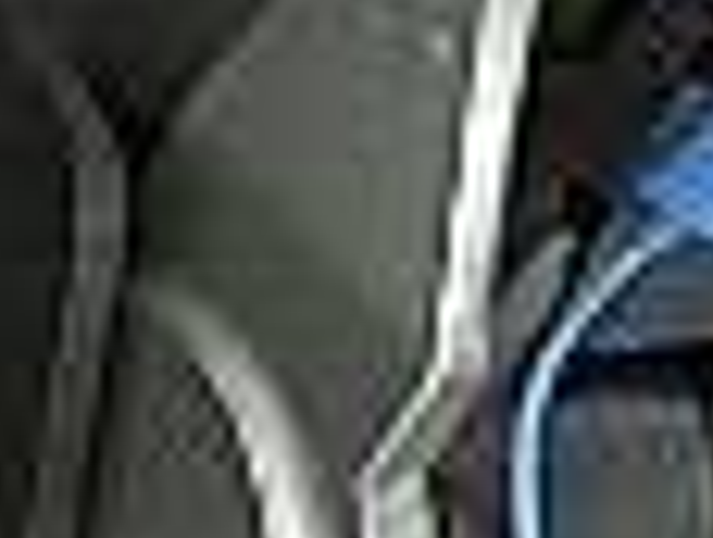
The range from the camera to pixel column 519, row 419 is 19.9 centimeters.
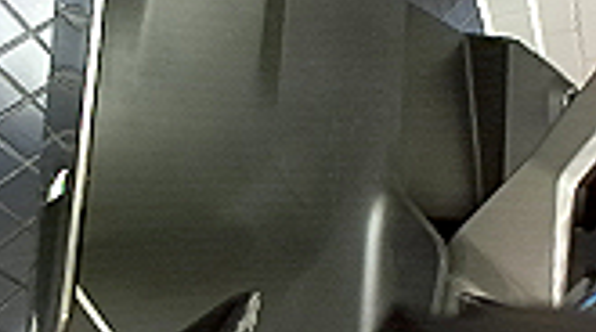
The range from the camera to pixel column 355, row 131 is 25.1 centimeters.
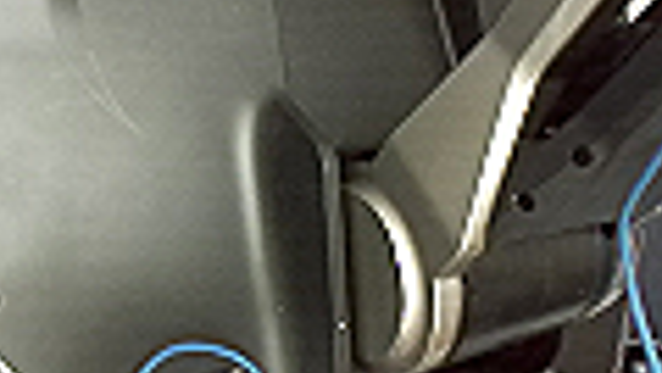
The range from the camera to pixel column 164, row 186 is 27.9 centimeters.
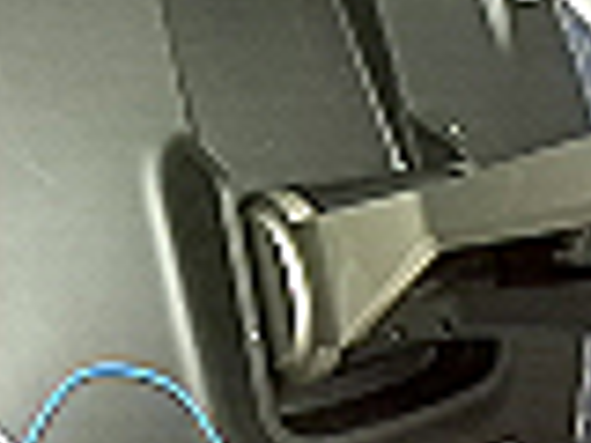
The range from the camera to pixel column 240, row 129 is 52.1 centimeters.
